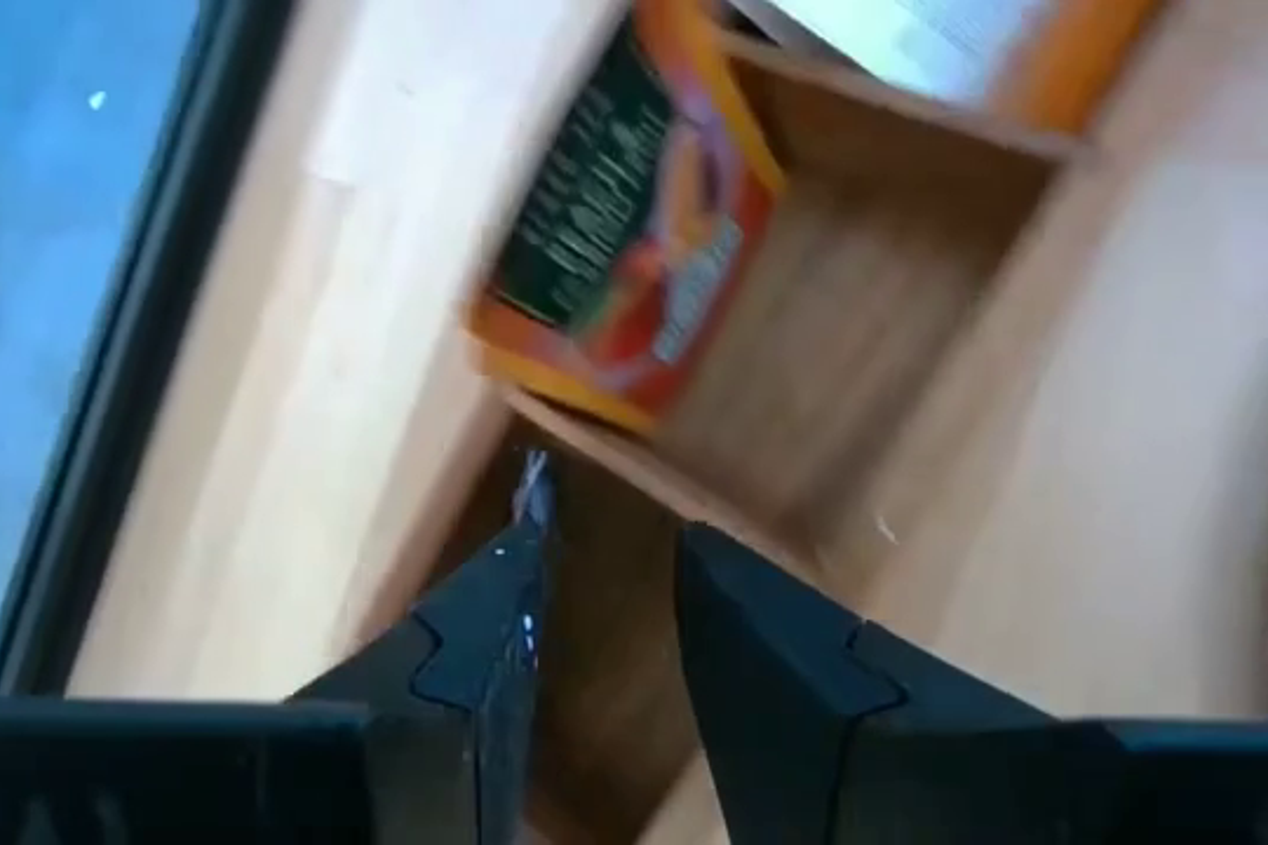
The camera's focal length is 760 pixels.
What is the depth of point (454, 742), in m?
0.053
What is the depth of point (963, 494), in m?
0.149
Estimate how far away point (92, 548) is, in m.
0.248
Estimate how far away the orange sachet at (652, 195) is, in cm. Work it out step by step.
True span ~ 7.4 cm
Edges: (548, 396), (724, 59)
Span in the image = sqrt((724 - 548)**2 + (396 - 59)**2) = 380 px
Depth = focal length * true span / span in the image = 760 * 7.4 / 380 = 14.8 cm
